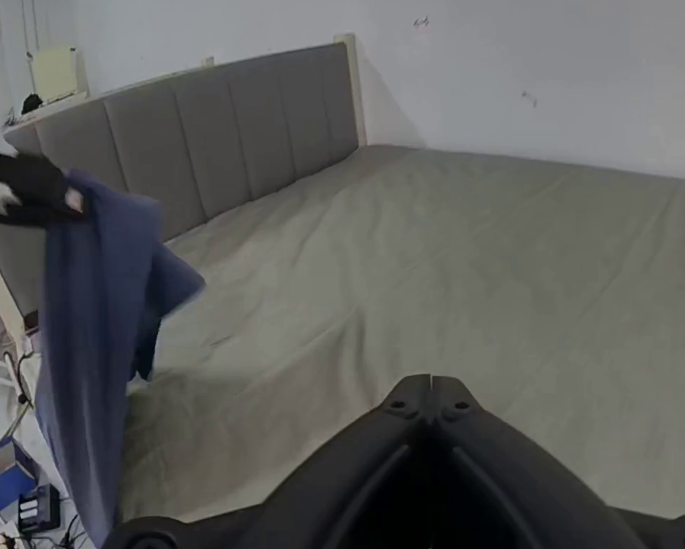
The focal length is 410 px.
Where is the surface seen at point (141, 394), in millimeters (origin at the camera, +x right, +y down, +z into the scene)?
(-272, 164, 502)

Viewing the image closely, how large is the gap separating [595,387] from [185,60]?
1970mm

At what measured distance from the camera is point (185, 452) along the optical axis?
41.8cm

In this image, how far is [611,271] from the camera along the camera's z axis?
52.6 centimetres

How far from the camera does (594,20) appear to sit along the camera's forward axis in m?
0.71

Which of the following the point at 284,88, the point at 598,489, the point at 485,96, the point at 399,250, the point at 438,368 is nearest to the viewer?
the point at 598,489

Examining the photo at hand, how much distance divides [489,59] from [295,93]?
57.7 cm

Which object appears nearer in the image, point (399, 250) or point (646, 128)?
point (399, 250)

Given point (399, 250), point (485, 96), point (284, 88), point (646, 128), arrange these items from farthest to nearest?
point (284, 88) → point (485, 96) → point (646, 128) → point (399, 250)

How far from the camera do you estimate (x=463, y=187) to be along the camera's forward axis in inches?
35.39

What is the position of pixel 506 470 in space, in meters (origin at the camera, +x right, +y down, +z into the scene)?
(0.029, 0.039, 0.069)

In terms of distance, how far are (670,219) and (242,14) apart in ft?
5.09

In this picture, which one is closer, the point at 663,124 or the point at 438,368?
the point at 438,368

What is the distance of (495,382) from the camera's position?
42.2 centimetres

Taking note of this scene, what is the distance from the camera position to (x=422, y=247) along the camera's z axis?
0.70 meters

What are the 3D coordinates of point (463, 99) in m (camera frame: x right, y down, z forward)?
(0.332, -0.490, 1.036)

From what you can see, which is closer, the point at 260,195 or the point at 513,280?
the point at 513,280

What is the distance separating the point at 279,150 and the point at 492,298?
827mm

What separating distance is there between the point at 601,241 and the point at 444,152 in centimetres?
66.5

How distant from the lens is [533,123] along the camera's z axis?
95.1cm

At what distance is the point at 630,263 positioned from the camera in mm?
527

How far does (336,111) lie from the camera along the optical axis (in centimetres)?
129.3

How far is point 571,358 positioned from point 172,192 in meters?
0.88
